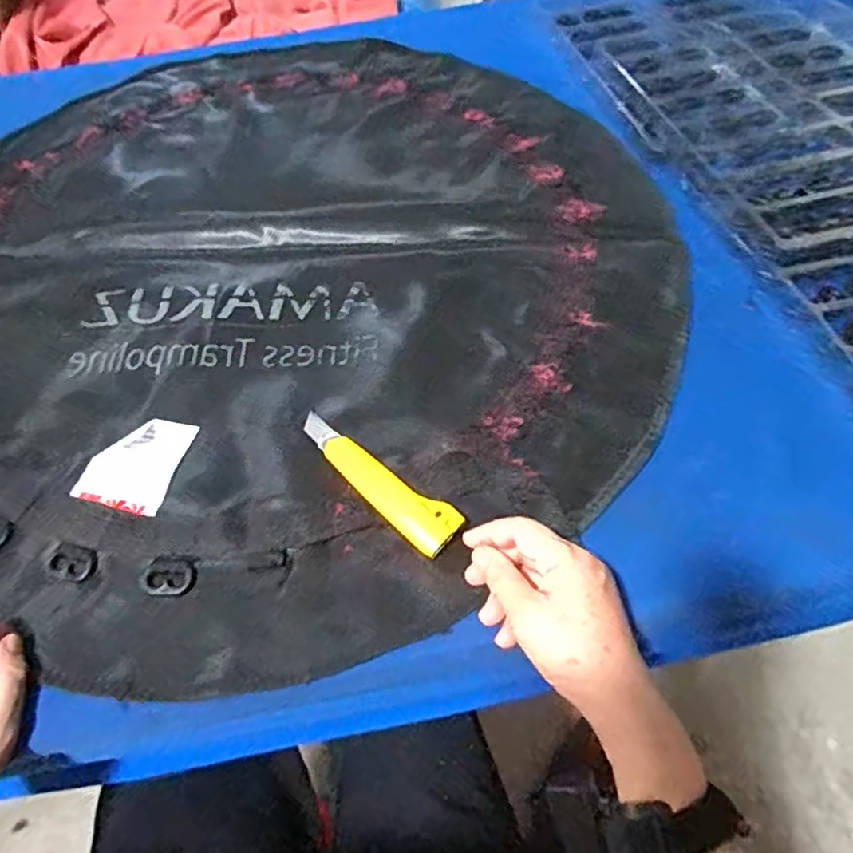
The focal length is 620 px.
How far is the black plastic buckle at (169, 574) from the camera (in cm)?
47.7
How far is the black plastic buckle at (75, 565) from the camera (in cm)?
49.5
